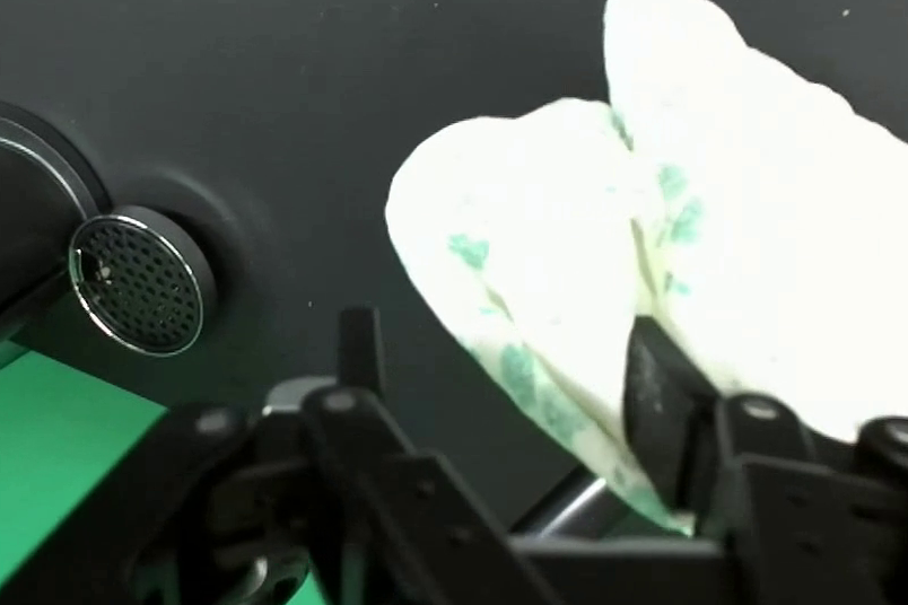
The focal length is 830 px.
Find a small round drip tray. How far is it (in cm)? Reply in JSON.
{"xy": [141, 281], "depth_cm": 46.2}
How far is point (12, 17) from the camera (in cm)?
44.9
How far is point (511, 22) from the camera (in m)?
0.344
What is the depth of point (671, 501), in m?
0.139
